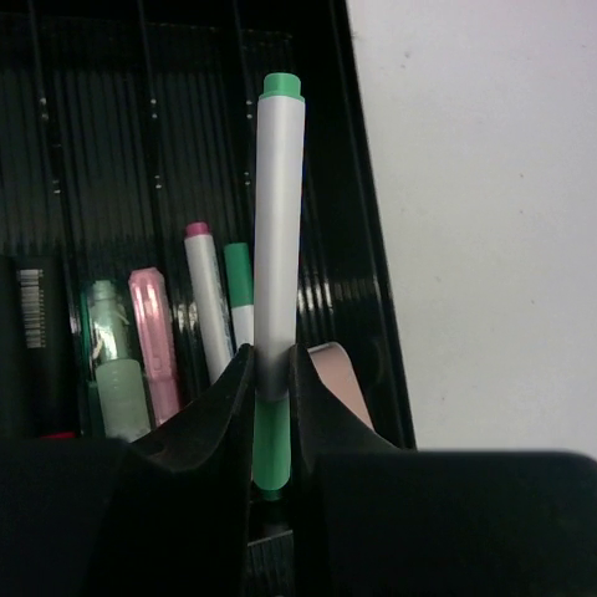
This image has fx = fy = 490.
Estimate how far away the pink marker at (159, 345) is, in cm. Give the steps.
Actual size ≈ 1.3 cm
Endpoints: (141, 349), (172, 343)
Apparent size = √((172 − 141)² + (349 − 343)²) = 32 px
Distance = focal length × actual size / apparent size = 490 × 1.3 / 32 = 19.9 cm
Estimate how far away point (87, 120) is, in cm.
22.0
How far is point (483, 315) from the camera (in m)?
0.293
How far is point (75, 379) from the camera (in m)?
0.199
